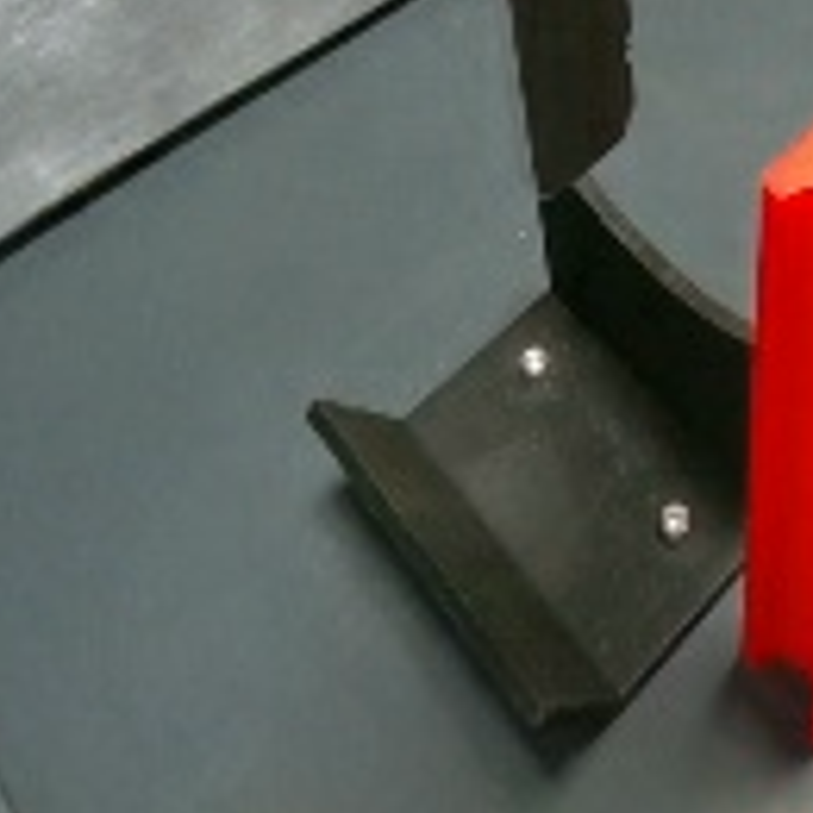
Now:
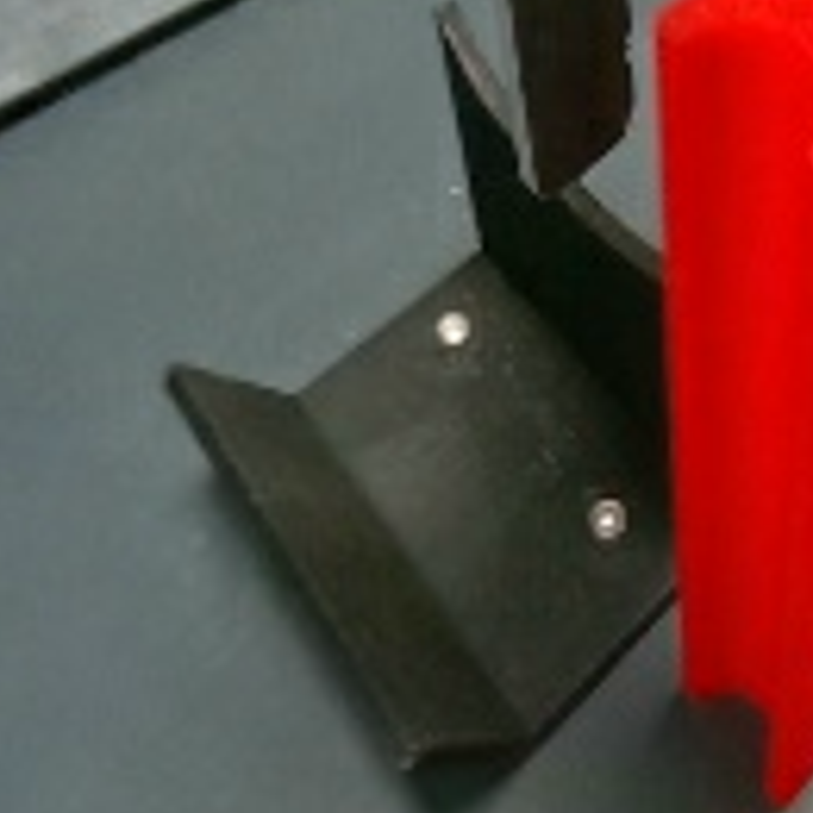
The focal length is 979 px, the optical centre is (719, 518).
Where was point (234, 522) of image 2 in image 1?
[357, 527]
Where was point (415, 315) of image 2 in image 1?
[499, 348]
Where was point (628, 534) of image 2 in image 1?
[691, 533]
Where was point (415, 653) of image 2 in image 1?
[530, 633]
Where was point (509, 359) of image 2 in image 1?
[581, 385]
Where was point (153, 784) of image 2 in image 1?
[311, 745]
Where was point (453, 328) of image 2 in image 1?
[534, 359]
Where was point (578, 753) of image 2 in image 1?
[658, 711]
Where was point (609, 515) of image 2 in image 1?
[675, 519]
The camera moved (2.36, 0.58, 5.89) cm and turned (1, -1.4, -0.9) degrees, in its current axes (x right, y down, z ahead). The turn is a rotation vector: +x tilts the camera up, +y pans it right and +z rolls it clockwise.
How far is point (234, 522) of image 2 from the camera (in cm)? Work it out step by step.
Match in image 1: (357, 527)
Lens distortion: small
With the camera's turn undone = (357, 527) rotated by (-1, 1.4, 0.9) degrees = (384, 538)
Shift in x = 384 - 234 = 150 px
Pixels from centre = 384 - 719 = -335 px
Depth = (focal length * move right - pixels from centre * move ahead) / shift = (979 * 2.36 - (-335) * 5.89) / 150 = (2310.44 - (-1973.15)) / 150 = 4283.59 / 150 = 28.6 cm
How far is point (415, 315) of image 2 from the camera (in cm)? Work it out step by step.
Match in image 1: (499, 348)
Lens distortion: small, but non-square pixels can throw off triangulation
Depth ≈ 31.1 cm
